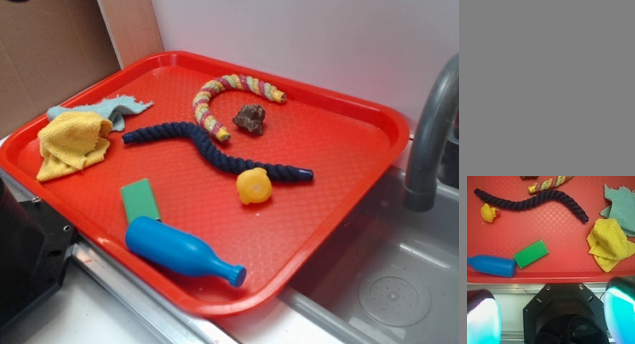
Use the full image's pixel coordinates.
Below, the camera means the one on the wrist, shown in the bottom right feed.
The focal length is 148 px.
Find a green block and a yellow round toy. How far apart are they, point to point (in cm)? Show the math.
Green block: at (531, 253), depth ≈ 26.8 cm
Yellow round toy: at (488, 212), depth ≈ 26.2 cm
Difference in the image plane ≈ 10.7 cm
Depth difference = 26.8 − 26.2 = 0.6 cm
Total distance = √(difference in the image plane² + depth difference²) = √(10.7² + 0.6²) = 10.7 cm
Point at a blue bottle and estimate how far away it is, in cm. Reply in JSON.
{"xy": [489, 265], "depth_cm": 25.2}
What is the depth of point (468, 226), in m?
0.279
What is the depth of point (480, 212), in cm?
28.1
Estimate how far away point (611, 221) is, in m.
0.264
